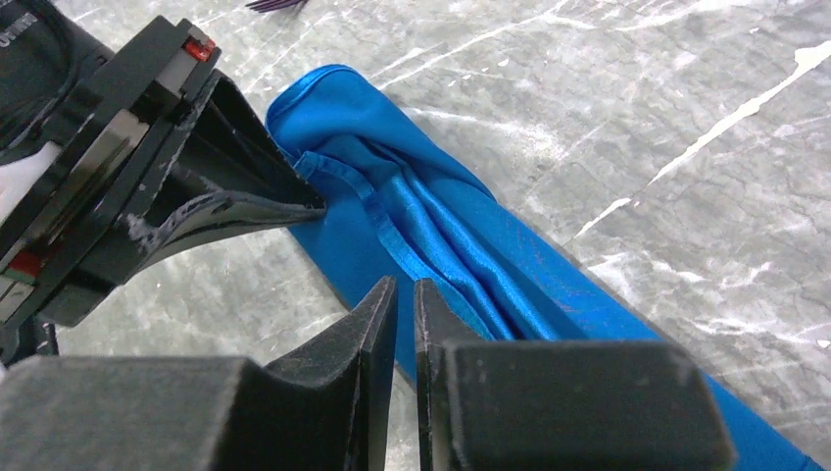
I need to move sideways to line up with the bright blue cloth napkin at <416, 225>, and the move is 3 mm to the right.
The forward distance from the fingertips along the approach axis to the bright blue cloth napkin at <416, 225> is 49 mm.
